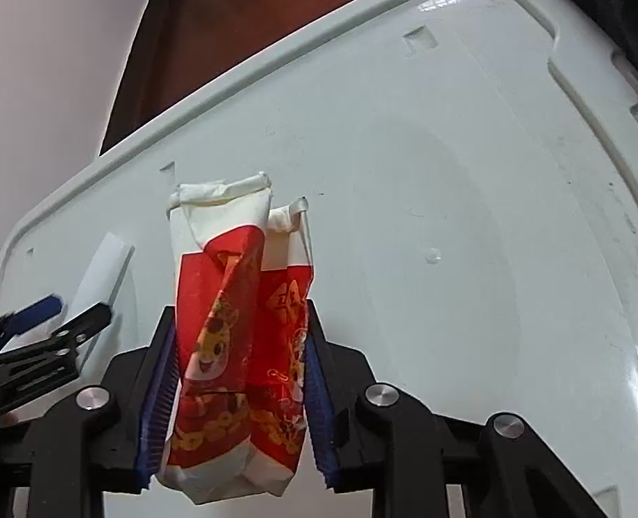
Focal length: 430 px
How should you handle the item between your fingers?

Keep a light, steady squeeze, since it is thin and bends easily.

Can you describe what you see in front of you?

My black gripper is holding a crumpled red and white wrapper with gold designs over a white surface, and a white strip and part of another black tool are at the left.

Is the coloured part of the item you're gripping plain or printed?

Printed

checking depth order, the point at (434, 222) or the red-and-white wrapper located at (239, 344) nearer the camera?

The red-and-white wrapper located at (239, 344), I think.

